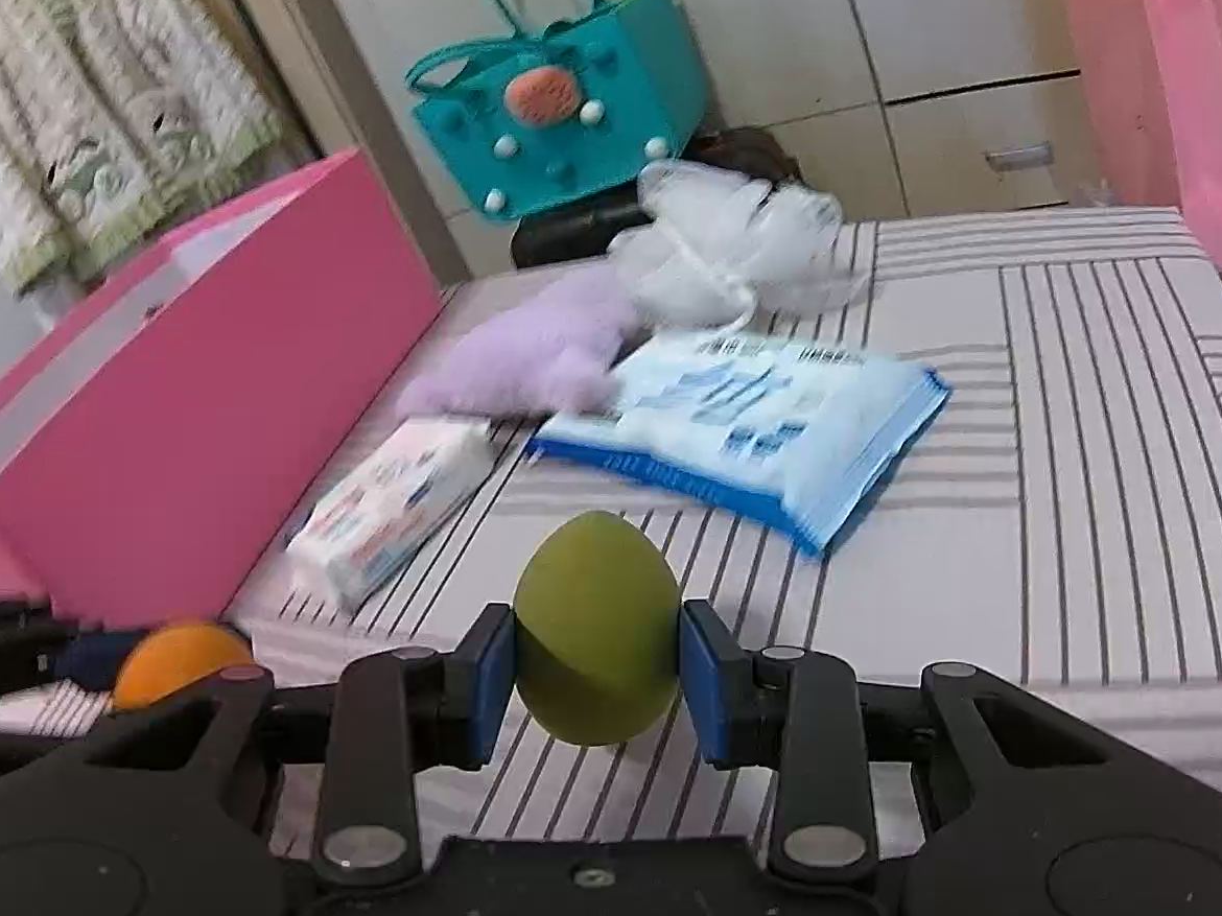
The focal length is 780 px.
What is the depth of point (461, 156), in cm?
92.2
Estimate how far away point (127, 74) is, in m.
1.01
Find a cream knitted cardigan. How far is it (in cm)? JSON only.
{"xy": [98, 111], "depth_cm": 96.7}
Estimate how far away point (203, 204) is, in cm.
114.7
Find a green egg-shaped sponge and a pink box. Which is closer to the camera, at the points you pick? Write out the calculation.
Green egg-shaped sponge: pixel (597, 601), depth ≈ 13.7 cm
Pink box: pixel (133, 464), depth ≈ 26.3 cm
Comparison: 13.7 < 26.3
Closer to the camera: green egg-shaped sponge
